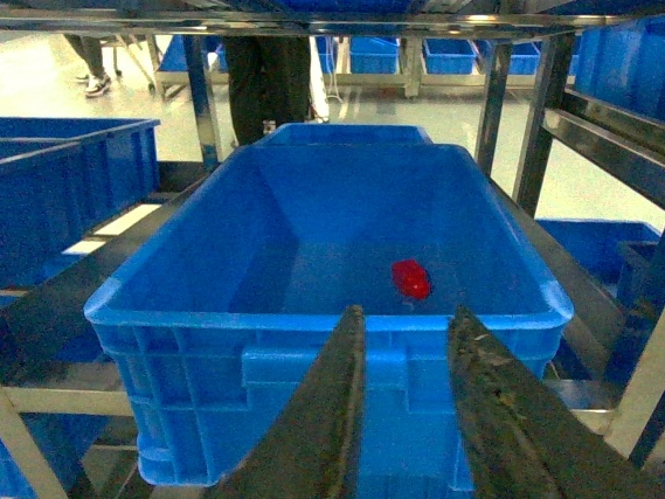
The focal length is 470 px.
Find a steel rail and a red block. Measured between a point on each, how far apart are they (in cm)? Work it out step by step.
Steel rail: pixel (610, 143), depth: about 75.8 cm
Red block: pixel (411, 277), depth: about 60.6 cm
Difference in the image plane: about 39.7 cm
Depth difference = 75.8 - 60.6 = 15.2 cm
Distance = sqrt(difference in the image plane^2 + depth difference^2) = sqrt(39.7^2 + 15.2^2) = 42.5 cm
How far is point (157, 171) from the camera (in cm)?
115.6
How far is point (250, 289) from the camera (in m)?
0.631
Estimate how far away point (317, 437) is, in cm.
6.6
